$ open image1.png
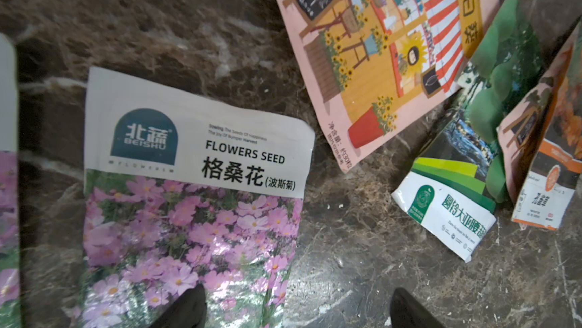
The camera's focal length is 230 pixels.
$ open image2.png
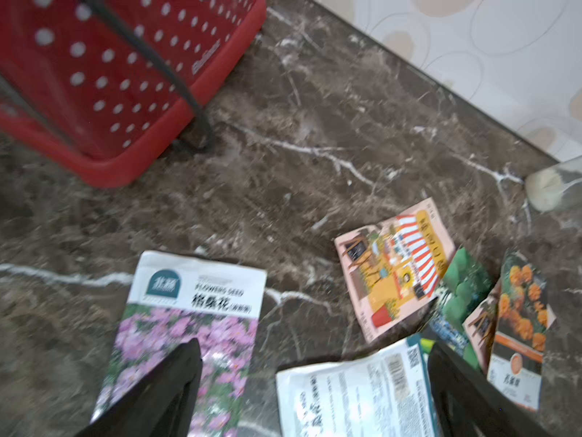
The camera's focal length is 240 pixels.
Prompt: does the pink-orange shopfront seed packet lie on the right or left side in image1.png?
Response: right

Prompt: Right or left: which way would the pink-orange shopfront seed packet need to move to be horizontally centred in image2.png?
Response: left

